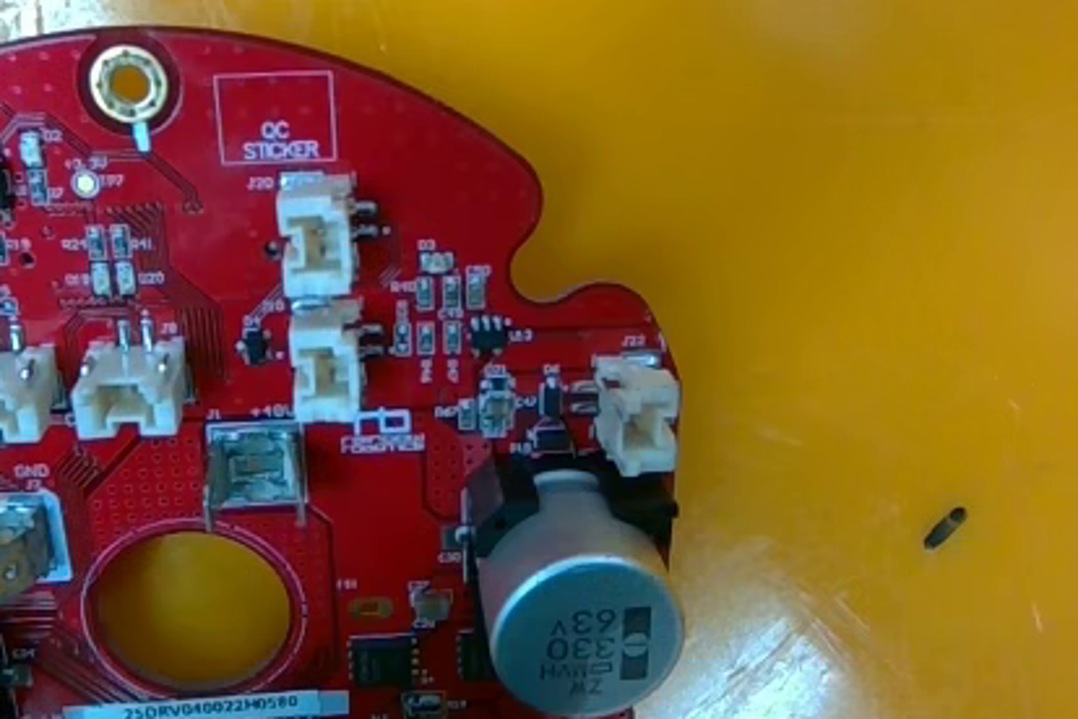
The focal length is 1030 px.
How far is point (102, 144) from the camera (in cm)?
8.2
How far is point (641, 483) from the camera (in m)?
0.091
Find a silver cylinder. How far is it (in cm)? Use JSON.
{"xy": [571, 605], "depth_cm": 8.3}
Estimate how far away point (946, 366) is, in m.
0.105
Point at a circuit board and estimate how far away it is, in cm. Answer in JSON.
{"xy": [42, 316], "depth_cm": 8.7}
